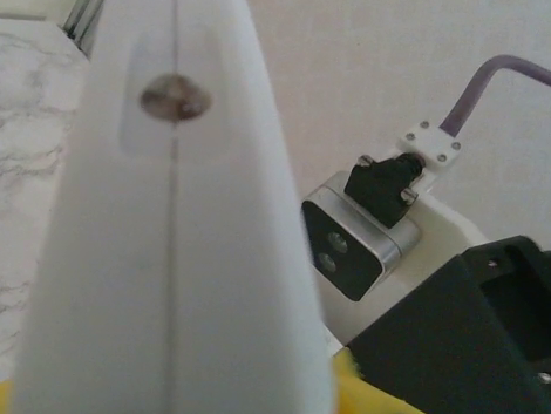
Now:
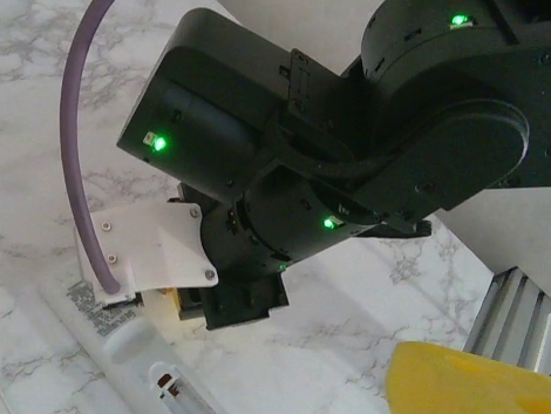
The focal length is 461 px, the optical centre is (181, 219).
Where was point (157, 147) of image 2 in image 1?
moved
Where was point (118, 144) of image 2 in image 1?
moved
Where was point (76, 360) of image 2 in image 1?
out of view
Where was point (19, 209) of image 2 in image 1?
out of view
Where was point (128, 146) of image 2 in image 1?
moved
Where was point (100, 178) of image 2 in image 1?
out of view
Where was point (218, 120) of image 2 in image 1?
moved
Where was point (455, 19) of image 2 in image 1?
moved
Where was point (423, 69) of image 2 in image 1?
moved
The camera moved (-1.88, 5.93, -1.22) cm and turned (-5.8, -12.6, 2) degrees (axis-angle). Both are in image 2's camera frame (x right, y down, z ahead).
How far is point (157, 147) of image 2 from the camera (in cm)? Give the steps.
In image 1: it moved, so can't triangulate
Depth by eye ≈ 19.7 cm
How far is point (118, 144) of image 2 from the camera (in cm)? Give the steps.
In image 1: it moved, so can't triangulate
Depth by eye ≈ 20.1 cm
